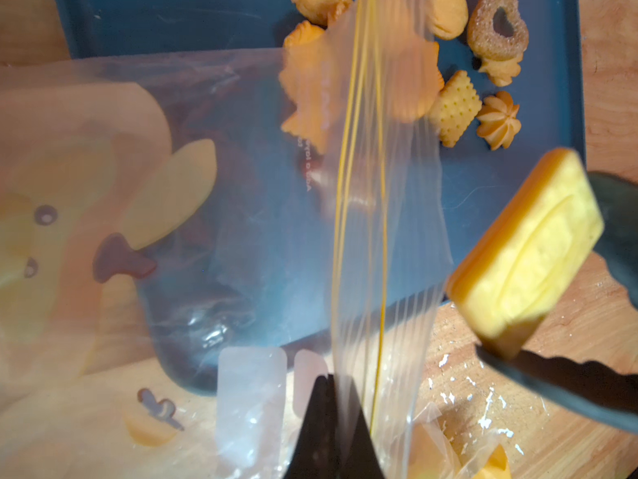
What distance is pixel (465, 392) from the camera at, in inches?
It's 9.3 inches away.
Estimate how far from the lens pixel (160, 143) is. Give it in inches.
It's about 5.5 inches away.
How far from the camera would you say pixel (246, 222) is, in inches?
6.1 inches.
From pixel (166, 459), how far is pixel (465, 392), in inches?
Around 8.9 inches.
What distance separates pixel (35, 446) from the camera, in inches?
Roughly 5.4 inches.
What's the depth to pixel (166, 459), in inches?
I'd say 6.2 inches.
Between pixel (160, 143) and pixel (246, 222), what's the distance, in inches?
~2.1 inches
